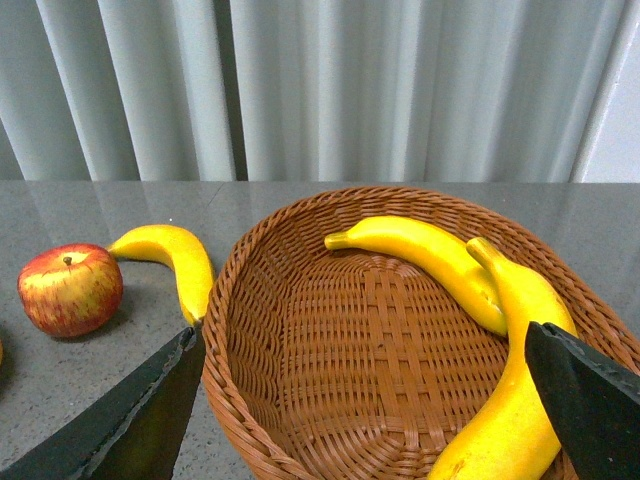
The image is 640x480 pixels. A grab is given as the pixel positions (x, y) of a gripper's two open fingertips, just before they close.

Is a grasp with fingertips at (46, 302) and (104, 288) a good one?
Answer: No

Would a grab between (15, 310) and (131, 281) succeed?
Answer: Yes

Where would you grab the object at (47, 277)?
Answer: [[11, 313], [131, 272]]

